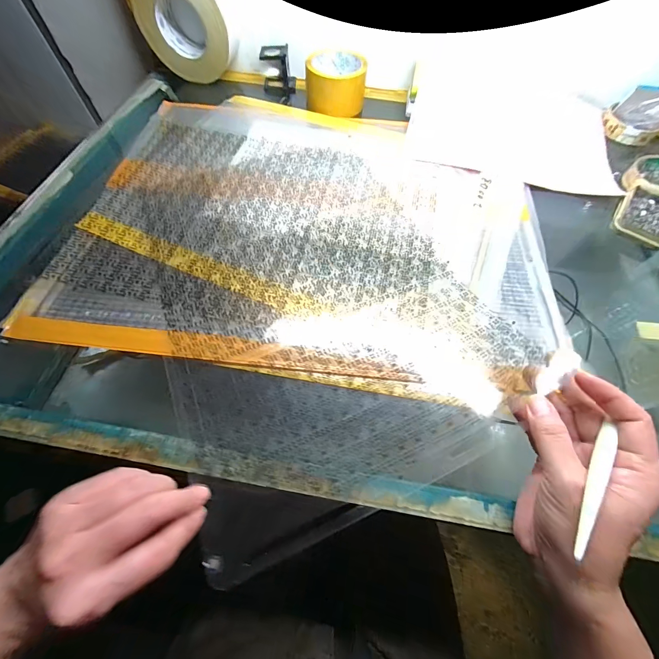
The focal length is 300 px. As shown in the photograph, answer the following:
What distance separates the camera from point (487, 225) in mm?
363

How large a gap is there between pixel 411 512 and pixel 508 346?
0.161 m

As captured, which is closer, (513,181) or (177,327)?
(177,327)

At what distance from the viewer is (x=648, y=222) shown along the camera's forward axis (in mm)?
377

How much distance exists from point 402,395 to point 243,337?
15.7 cm

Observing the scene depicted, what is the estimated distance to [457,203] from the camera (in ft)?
1.248

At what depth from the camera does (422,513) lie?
0.757 feet

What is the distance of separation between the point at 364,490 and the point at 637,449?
0.592 ft

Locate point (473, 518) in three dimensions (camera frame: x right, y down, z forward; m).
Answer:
(0.112, 0.147, 0.230)

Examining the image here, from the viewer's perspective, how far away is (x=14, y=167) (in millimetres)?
745

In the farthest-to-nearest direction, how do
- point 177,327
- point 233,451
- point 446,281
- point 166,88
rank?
point 166,88 → point 446,281 → point 177,327 → point 233,451

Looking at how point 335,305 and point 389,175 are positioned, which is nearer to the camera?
point 335,305

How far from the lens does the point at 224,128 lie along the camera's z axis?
45.1 centimetres

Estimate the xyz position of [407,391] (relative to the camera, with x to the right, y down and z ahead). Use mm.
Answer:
(70, 55, 264)

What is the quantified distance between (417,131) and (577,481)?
46.1 centimetres

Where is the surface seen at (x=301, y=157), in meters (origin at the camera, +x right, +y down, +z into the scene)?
(-0.039, -0.243, 0.418)

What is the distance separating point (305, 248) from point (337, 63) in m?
0.375

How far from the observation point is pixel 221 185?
38.4 centimetres

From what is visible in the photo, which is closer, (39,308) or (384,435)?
(384,435)

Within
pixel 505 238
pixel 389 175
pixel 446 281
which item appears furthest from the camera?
pixel 389 175

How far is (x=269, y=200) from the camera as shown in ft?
1.219

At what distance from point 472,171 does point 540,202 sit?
421 mm

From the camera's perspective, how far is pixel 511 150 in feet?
1.429
